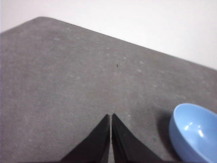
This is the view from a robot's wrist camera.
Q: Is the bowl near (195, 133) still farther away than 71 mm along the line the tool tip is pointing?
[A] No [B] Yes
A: [B] Yes
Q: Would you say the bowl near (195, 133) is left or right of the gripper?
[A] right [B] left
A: [A] right
